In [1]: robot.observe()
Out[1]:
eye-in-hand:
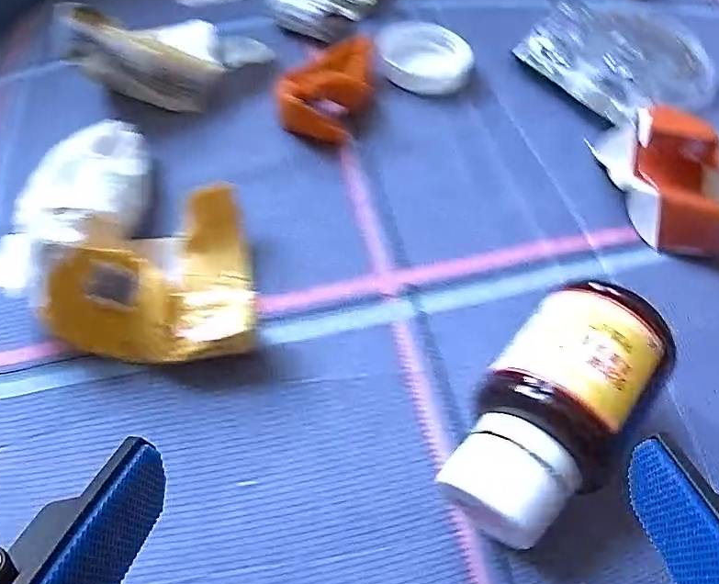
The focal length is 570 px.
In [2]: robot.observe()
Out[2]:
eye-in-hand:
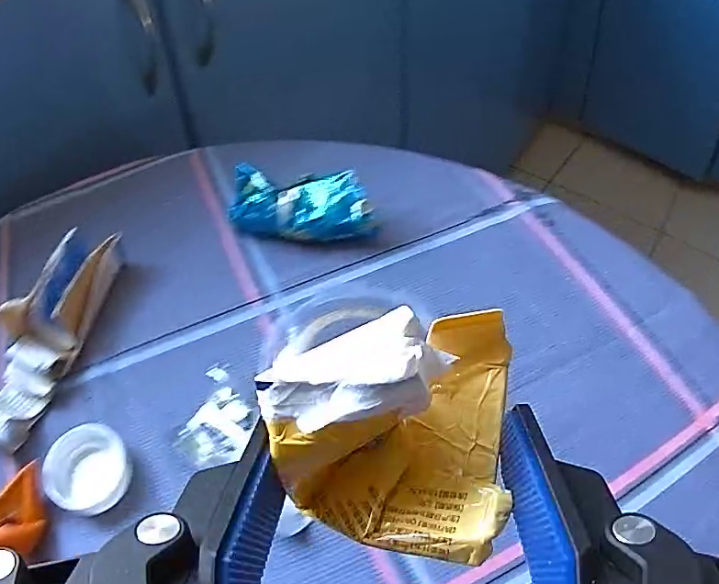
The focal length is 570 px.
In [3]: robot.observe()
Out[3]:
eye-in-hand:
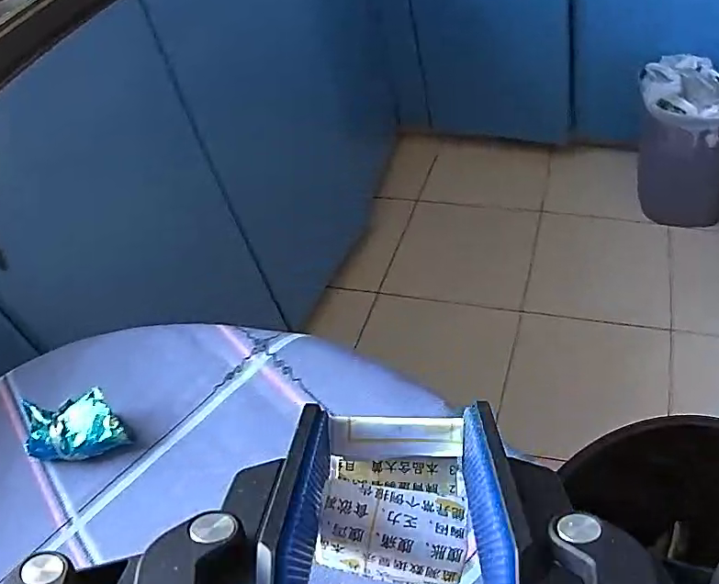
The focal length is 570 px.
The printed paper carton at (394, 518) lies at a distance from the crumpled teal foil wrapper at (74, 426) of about 25.8 cm.
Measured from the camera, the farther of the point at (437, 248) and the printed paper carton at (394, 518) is the point at (437, 248).
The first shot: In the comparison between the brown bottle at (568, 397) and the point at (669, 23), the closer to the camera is the brown bottle at (568, 397).
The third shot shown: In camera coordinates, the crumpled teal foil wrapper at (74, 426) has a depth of 30.5 cm.
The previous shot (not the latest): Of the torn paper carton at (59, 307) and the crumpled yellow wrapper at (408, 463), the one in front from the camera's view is the crumpled yellow wrapper.
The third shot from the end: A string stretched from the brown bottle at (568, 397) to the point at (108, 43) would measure 20.9 cm.
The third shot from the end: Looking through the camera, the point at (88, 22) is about 19.4 cm away.
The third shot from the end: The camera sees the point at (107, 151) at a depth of 19.0 cm.
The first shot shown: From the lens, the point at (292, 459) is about 15.8 cm away.
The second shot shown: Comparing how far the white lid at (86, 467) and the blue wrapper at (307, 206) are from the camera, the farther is the blue wrapper.
